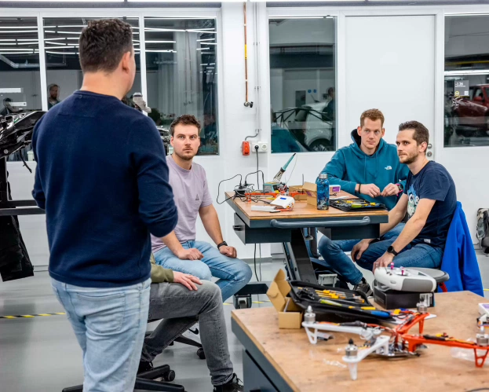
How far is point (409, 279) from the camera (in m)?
1.770
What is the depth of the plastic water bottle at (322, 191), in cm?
305.1
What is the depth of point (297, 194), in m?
3.473
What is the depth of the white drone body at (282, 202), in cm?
313.4
